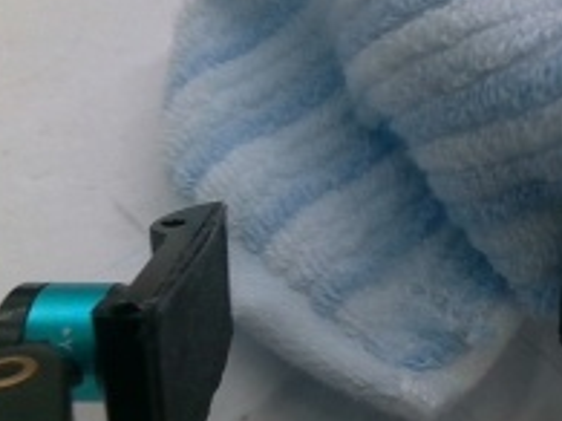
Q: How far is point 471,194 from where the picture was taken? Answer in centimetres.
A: Approx. 9.2cm.
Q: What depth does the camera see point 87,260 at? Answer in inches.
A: Approx. 5.3in.
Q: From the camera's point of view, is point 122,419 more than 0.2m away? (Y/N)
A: N.
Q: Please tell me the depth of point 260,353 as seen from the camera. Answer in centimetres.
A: Approx. 11.0cm.
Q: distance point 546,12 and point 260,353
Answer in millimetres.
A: Approx. 71mm.
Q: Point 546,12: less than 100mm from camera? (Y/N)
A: Y.
